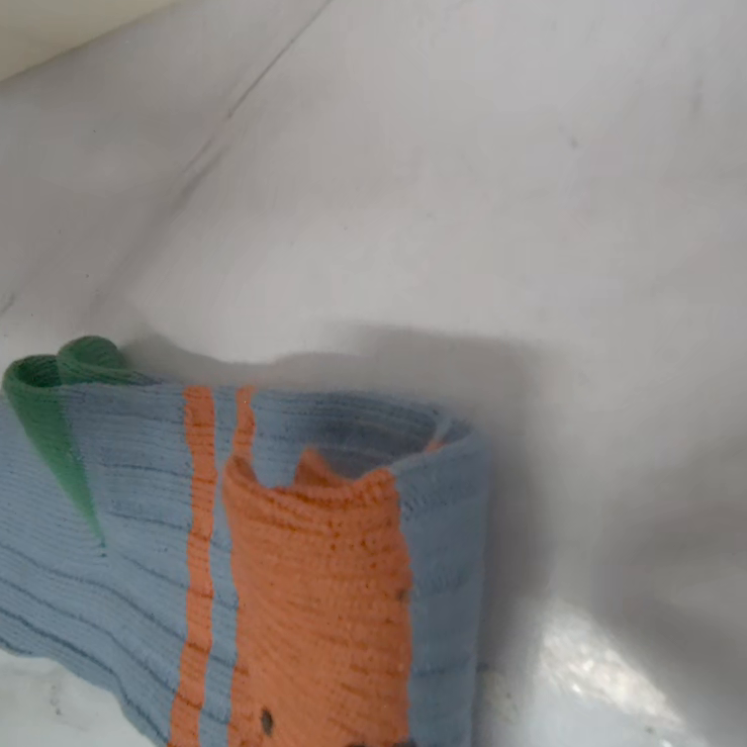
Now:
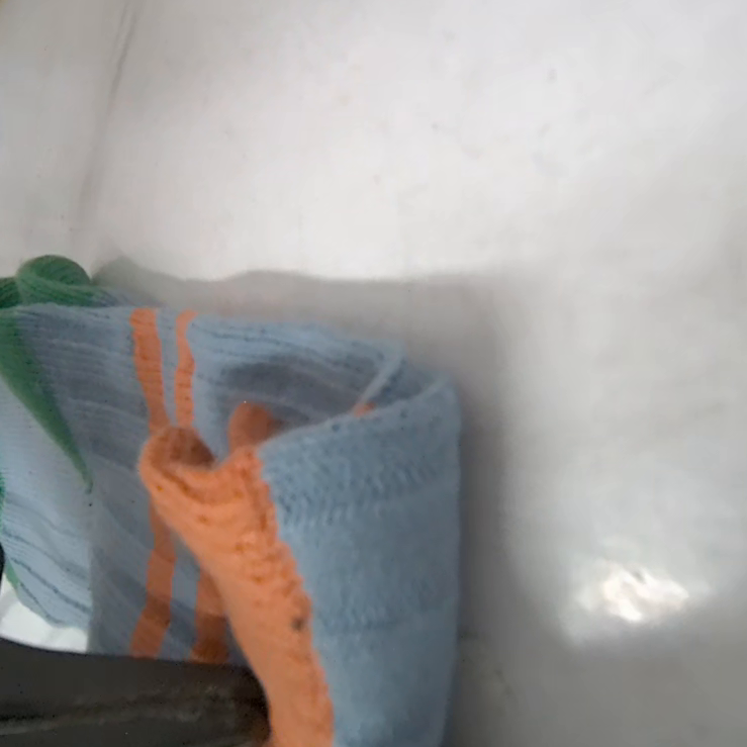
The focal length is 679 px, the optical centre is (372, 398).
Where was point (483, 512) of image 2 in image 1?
[501, 522]
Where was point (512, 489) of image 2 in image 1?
[527, 507]
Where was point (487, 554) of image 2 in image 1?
[500, 552]
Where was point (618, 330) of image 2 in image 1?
[617, 411]
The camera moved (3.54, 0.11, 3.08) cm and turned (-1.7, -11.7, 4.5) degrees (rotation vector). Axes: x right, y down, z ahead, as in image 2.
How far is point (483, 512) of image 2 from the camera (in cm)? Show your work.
In image 1: (501, 522)
Lens distortion: small
Without the rotation = (501, 522) rotated by (1.7, 11.7, -4.5) degrees = (661, 492)
Disparity in x = 661 - 483 = 178 px
Pixels from centre = 661 - 372 = 289 px
Depth = (focal length * move right - pixels from centre * move ahead) / disparity = (679 * 3.54 - 289 * 3.08) / 178 = (2403.66 - 890.12) / 178 = 1513.54 / 178 = 8.5 cm
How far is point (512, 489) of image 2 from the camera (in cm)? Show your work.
In image 1: (527, 507)
Lens distortion: small
Without the rotation = (527, 507) rotated by (1.7, 11.7, -4.5) degrees = (689, 475)
Disparity in x = 689 - 512 = 177 px
Pixels from centre = 689 - 372 = 317 px
Depth = (focal length * move right - pixels from centre * move ahead) / disparity = (679 * 3.54 - 317 * 3.08) / 177 = (2403.66 - 976.36) / 177 = 1427.3 / 177 = 8.1 cm
